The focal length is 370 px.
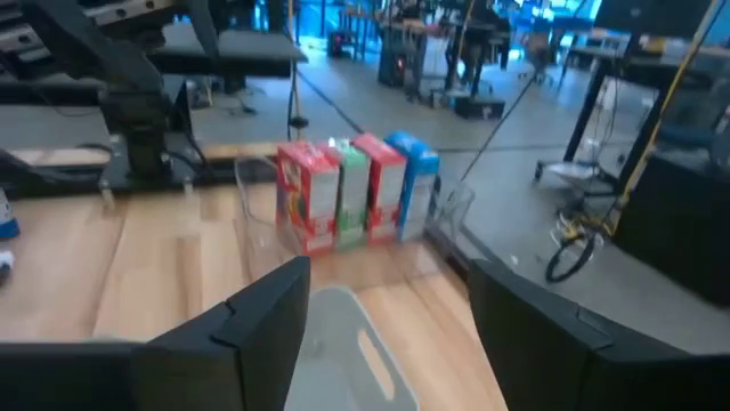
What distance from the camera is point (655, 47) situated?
2135mm

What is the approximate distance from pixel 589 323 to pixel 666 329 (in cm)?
203.4

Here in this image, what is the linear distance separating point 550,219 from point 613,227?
335mm

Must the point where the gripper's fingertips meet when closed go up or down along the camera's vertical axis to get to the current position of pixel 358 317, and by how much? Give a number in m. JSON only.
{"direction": "down", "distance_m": 0.068}

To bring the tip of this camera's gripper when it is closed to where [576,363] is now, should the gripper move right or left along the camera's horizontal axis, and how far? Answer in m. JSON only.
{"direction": "right", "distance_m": 0.025}

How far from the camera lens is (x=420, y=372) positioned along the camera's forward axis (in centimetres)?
33.6

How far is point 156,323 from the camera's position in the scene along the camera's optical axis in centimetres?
35.1

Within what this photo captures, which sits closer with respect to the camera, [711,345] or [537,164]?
[711,345]

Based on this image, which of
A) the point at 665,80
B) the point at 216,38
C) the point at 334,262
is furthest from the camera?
the point at 665,80

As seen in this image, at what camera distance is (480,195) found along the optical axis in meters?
2.531

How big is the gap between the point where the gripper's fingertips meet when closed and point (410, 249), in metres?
0.392

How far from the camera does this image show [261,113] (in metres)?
3.604

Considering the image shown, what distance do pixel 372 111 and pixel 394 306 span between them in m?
3.800

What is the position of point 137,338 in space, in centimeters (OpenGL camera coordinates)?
(-20.5, -11.9, -33.4)

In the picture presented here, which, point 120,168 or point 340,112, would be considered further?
point 340,112

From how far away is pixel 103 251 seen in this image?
43.1 cm

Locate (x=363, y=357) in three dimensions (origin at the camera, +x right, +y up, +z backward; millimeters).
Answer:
(1, -118, -291)

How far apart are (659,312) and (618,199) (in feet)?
2.539

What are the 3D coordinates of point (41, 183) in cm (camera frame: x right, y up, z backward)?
(-43.9, 3.3, -50.2)

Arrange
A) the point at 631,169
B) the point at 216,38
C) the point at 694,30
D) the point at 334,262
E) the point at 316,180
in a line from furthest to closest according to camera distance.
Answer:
the point at 631,169
the point at 694,30
the point at 334,262
the point at 316,180
the point at 216,38

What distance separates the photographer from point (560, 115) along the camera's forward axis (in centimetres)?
460.6

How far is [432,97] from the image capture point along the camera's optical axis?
444.7 cm

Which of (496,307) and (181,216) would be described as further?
(181,216)

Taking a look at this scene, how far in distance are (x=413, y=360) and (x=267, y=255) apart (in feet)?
0.709

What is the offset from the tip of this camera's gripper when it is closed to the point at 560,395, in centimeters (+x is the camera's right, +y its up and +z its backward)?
(2.5, -1.5, 4.4)

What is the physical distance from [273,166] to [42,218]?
1.060 feet

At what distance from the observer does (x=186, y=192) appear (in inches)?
22.00
